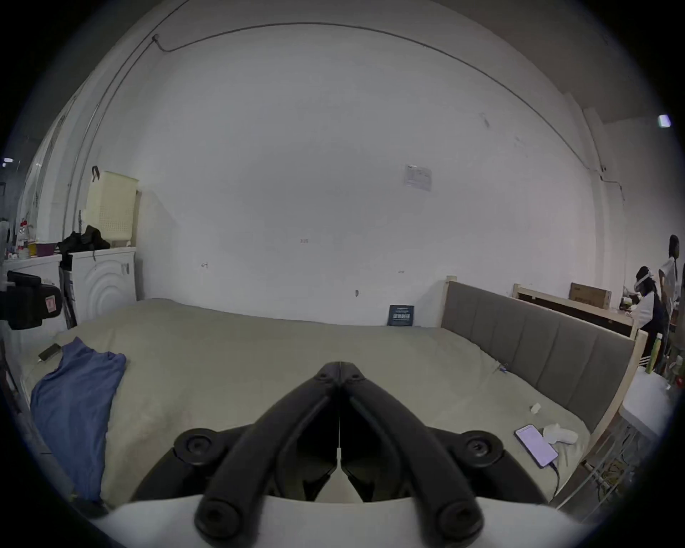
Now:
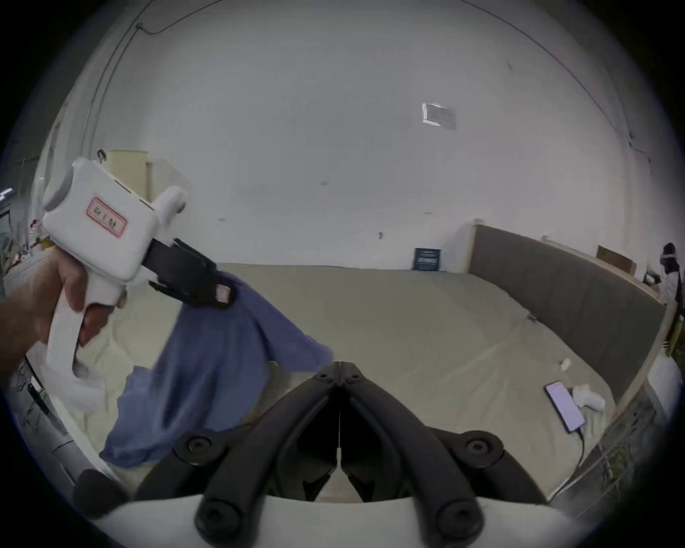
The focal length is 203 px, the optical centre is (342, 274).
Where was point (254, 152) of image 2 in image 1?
[242, 203]
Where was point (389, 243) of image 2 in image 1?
[363, 301]
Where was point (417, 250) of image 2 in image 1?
[392, 307]
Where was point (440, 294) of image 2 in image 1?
[413, 351]
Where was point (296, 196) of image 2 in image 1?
[278, 251]
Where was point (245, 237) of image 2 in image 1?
[226, 286]
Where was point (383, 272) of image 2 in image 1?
[359, 328]
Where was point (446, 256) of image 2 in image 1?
[419, 312]
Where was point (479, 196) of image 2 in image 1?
[451, 252]
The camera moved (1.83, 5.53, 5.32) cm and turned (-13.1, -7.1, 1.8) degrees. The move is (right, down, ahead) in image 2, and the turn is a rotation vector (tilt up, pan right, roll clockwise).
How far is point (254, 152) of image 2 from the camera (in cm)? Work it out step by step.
Same point in image 1: (242, 203)
Lens distortion: too large to triangulate
Depth ≈ 97.7 cm
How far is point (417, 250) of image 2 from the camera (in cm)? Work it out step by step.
Same point in image 1: (392, 307)
Lens distortion: small
Corrected for the turn = (392, 307) rotated by (13.1, 7.1, -1.8) degrees = (419, 259)
Disparity in y = 259 - 250 = 9 px, too small to triangulate
Depth ≈ 117.9 cm
